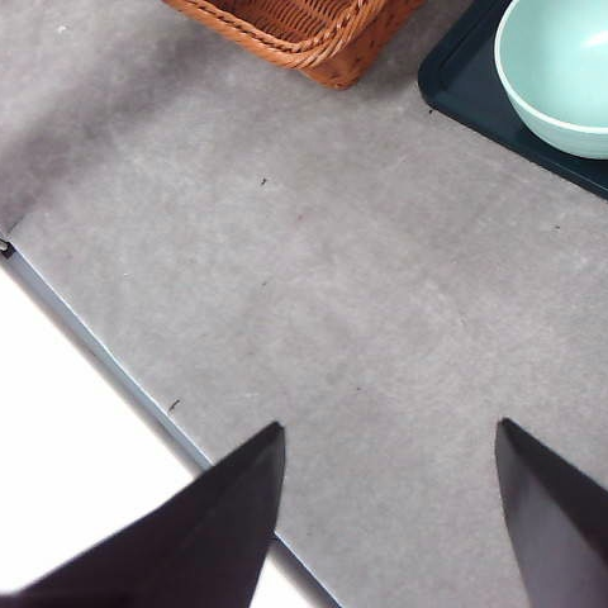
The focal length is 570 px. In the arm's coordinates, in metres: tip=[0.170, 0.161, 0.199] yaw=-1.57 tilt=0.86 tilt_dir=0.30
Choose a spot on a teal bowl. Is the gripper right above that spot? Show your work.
Teal bowl: at (607, 79)
Spot straight below the gripper: (502, 515)
Gap right in the picture ≈ 0.081 m
Gap up in the picture ≈ 0.242 m
Picture right, in the arm's axes = (cos(yaw), sin(yaw)) = (cos(-1.57), sin(-1.57)) = (0.001, -1.000)
Picture up, in the arm's axes = (-sin(yaw), cos(yaw)) = (1.000, 0.001)
Move = gap right · picture right + gap up · picture up = 0.081 · (0.001, -1.000) + 0.242 · (1.000, 0.001) = (0.242, -0.081) m
Goal = tip + move = (0.170, 0.161) + (0.242, -0.081) = (0.412, 0.080) m
Distance to move = √(0.242² + (-0.081)²) = 0.255 m
Lined up (within 0.02 m)? 0.255 ≥ 0.02, so no
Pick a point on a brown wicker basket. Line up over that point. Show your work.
Brown wicker basket: at (328, 38)
Spot straight below the gripper: (502, 515)
Gap right in the picture ≈ -0.072 m
Gap up in the picture ≈ 0.256 m
Picture right, in the arm's axes = (cos(yaw), sin(yaw)) = (cos(-1.57), sin(-1.57)) = (0.001, -1.000)
Picture up, in the arm's axes = (-sin(yaw), cos(yaw)) = (1.000, 0.001)
Move = gap right · picture right + gap up · picture up = -0.072 · (0.001, -1.000) + 0.256 · (1.000, 0.001) = (0.256, 0.072) m
Goal = tip + move = (0.170, 0.161) + (0.256, 0.072) = (0.426, 0.233) m
Distance to move = √(0.256² + 0.072²) = 0.266 m
Lined up to begin with (within 0.02 m)? 0.266 ≥ 0.02, so no
